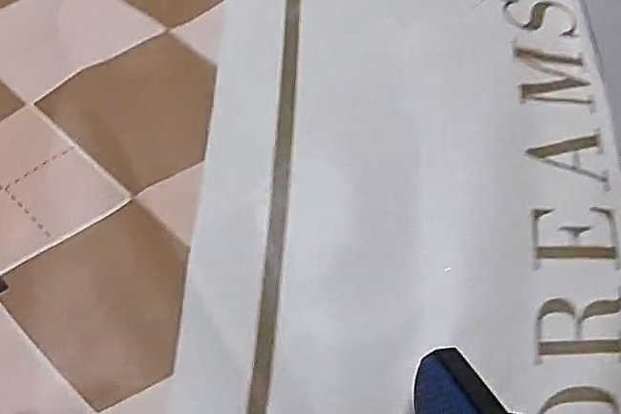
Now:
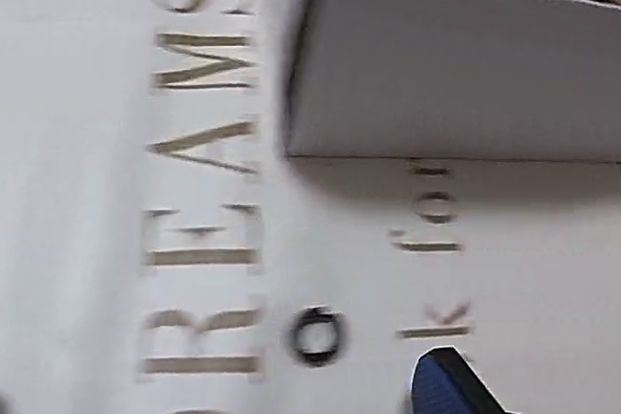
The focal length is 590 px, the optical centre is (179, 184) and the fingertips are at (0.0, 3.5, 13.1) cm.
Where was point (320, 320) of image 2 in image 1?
out of view
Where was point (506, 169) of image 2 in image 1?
out of view
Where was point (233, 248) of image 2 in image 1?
[600, 246]
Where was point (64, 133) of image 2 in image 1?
[449, 132]
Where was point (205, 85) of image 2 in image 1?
[558, 99]
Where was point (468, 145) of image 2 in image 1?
out of view
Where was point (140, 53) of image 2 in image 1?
[503, 63]
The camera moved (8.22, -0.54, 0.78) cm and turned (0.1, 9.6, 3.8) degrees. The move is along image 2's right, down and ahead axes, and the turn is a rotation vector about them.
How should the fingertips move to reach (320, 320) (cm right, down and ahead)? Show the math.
In image 1: out of view, so can't triangulate
Depth by eye ≈ 13.7 cm
Right of the camera ≈ 3.4 cm
Down from the camera ≈ 3.3 cm
Offset = (right, down, depth) − fingertips = (3.4, 3.3, 13.7) − (0.0, 3.5, 13.1) = (3.4, -0.2, 0.6) cm
Between the fingers? maybe
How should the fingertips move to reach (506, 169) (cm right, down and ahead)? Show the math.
In image 1: out of view, so can't triangulate
Depth by eye ≈ 15.1 cm
Right of the camera ≈ 9.4 cm
Down from the camera ≈ -0.4 cm
Offset = (right, down, depth) − fingertips = (9.4, -0.4, 15.1) − (0.0, 3.5, 13.1) = (9.4, -3.9, 2.0) cm
Between the fingers? no
